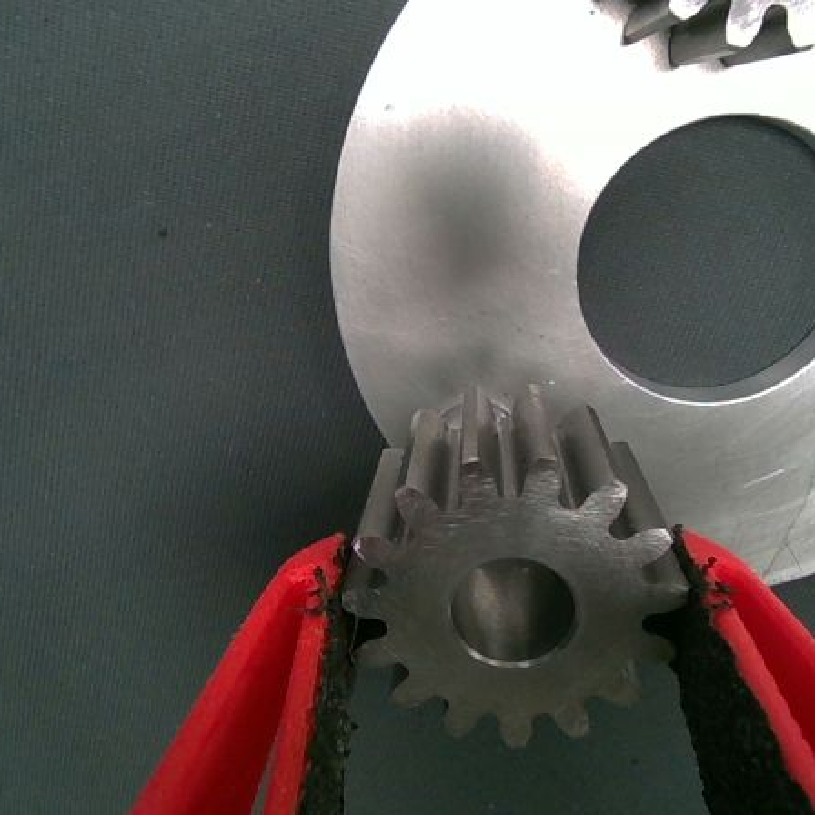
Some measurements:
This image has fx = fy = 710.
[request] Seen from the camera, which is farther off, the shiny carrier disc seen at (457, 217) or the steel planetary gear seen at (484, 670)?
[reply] shiny carrier disc
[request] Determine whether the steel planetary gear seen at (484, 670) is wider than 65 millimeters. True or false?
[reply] false
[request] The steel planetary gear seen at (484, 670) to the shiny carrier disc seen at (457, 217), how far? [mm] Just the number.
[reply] 73
